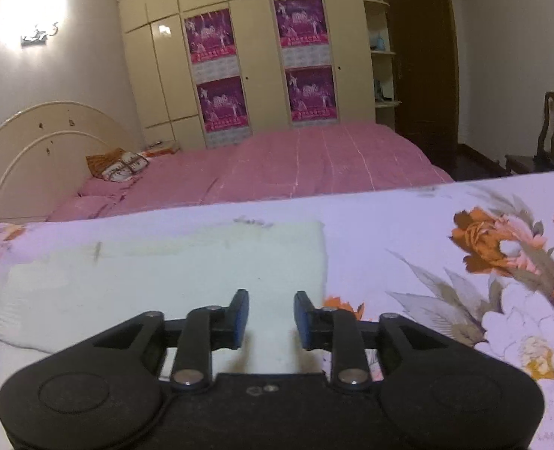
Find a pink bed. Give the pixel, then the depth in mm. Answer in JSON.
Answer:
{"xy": [279, 163], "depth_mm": 1253}

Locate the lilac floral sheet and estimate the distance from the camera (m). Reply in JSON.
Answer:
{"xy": [410, 239], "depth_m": 0.257}

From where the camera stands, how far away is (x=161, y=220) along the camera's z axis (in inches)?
13.95

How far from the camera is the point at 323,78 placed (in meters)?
2.048

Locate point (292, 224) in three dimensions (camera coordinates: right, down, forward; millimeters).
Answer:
(16, -1, 307)

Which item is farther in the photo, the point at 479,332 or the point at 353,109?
the point at 353,109

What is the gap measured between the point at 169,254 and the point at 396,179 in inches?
35.72

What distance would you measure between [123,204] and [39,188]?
524 millimetres

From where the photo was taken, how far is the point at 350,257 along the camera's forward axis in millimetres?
250

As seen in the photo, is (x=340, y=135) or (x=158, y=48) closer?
(x=340, y=135)

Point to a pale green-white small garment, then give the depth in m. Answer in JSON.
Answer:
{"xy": [166, 272], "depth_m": 0.265}

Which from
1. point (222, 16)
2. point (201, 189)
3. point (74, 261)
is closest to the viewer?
point (74, 261)

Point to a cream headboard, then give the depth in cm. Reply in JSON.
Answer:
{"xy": [46, 145], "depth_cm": 111.7}

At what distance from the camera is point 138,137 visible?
215.0 centimetres

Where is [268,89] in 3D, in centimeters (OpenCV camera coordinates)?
(-6.5, -110.2, 210.2)

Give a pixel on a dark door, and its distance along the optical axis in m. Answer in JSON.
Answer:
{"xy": [422, 70], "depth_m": 2.274}

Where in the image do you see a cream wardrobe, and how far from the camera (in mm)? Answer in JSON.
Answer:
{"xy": [252, 51], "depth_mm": 1930}

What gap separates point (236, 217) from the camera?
0.335 meters

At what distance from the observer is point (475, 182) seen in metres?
0.329

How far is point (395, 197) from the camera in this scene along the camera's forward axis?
0.326 metres

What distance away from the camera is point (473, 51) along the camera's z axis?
1.915 m

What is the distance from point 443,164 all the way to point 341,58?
1364 millimetres

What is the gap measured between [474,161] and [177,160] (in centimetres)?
281.6
